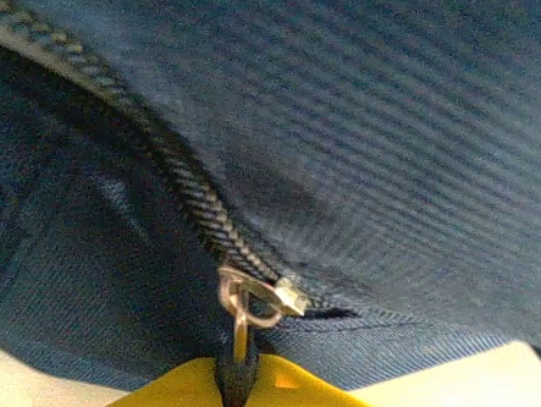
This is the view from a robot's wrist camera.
Question: What depth would a depth sensor at the camera report for pixel (484, 246) (cm)? Format: JSON
Answer: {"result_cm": 6.9}

Question: Work out how far pixel (507, 384) is from pixel (484, 246). Report lengths in cm. Format: JSON
Answer: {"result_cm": 10.6}

Question: Which one is more distant from the lens: pixel (64, 241) or pixel (507, 384)? Format: JSON
Answer: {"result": "pixel (507, 384)"}

Question: Pixel (501, 373) — depth (cm)? Format: JSON
Answer: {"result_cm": 15.3}

Question: Find the distance between pixel (22, 319) and the camera. Report lengths in cm. Format: JSON
Answer: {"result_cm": 9.9}

Question: How much distance separates the camera from pixel (428, 377) (cm)? Format: JSON
Answer: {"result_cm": 14.4}

